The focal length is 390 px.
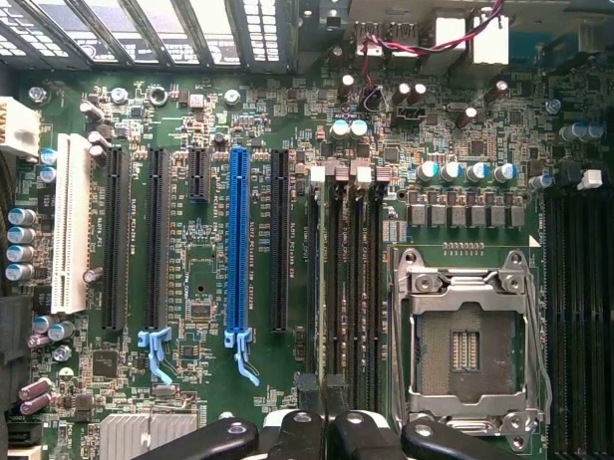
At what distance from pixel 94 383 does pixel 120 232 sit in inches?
3.10

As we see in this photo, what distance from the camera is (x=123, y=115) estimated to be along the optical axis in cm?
20.5

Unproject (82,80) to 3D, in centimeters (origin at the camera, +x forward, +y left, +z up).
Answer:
(20.5, 11.9, 7.9)

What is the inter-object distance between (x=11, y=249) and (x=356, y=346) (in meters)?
0.179

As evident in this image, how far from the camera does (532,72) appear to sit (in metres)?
0.215

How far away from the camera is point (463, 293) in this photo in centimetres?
19.8

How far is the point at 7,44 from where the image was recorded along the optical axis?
18.1cm

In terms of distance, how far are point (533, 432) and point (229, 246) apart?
7.27 inches

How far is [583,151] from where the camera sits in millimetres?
214

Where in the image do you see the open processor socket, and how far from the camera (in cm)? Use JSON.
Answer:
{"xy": [466, 342], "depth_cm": 20.2}

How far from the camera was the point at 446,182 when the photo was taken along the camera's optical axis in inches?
8.23

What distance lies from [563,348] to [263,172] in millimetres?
182

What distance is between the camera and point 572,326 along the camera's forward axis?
20.5 centimetres

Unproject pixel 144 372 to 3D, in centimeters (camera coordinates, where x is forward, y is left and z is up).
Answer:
(19.7, 8.3, -7.3)

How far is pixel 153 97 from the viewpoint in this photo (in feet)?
0.674

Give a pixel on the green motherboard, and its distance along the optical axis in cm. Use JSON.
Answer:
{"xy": [208, 250], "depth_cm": 20.2}
